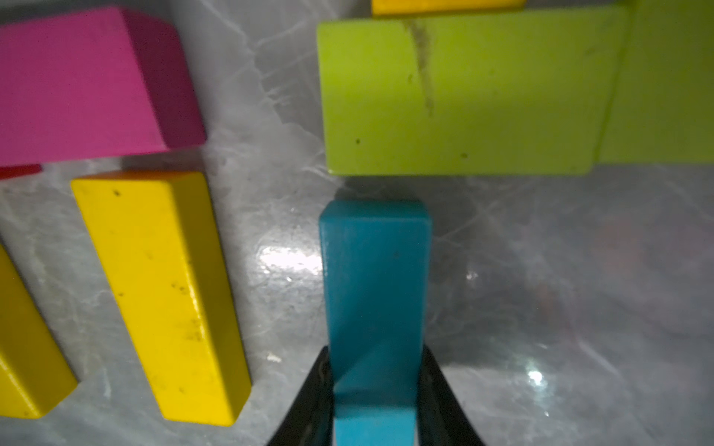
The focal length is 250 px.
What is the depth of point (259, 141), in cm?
7.2
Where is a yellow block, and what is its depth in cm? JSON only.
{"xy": [147, 212], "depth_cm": 6.8}
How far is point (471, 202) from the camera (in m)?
0.073
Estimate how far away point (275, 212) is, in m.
0.079
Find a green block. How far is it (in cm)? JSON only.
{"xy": [479, 93], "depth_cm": 5.1}
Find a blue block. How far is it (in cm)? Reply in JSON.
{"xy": [375, 236], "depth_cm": 6.2}
